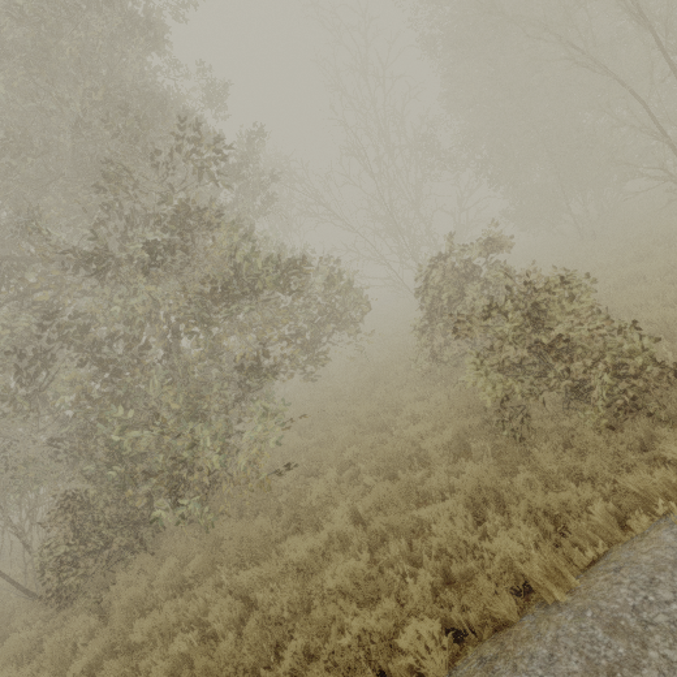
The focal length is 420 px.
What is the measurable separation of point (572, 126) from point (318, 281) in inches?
452

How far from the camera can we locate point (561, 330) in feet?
17.7

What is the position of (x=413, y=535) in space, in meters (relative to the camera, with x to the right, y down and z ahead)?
(1.03, 2.77, 5.66)

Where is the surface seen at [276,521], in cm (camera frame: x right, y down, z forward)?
(-124, 368, 800)

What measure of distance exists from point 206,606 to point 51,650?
2.81 metres

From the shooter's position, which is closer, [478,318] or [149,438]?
[478,318]

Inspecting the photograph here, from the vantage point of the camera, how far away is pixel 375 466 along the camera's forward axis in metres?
7.60

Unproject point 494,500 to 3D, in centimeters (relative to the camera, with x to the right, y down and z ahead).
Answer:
(198, 209, 528)

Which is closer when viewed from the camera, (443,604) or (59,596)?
(443,604)

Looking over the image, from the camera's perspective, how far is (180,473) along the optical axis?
23.8 feet

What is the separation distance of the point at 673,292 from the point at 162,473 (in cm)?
1061

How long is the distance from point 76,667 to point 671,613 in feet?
25.7

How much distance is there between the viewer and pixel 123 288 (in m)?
7.55

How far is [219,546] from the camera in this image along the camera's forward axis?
25.8 ft

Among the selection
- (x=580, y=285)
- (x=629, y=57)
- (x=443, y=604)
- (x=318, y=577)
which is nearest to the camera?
(x=443, y=604)

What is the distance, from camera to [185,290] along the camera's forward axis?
22.5ft

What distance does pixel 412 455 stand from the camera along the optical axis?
7731 mm

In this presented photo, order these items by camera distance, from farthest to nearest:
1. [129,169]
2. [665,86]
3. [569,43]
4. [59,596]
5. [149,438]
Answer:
[665,86] → [569,43] → [59,596] → [149,438] → [129,169]

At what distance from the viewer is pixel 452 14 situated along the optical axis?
57.9ft

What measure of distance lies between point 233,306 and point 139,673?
19.0 ft

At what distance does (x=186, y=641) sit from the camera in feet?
18.0

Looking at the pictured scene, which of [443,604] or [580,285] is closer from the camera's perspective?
[443,604]

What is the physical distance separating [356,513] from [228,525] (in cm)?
256
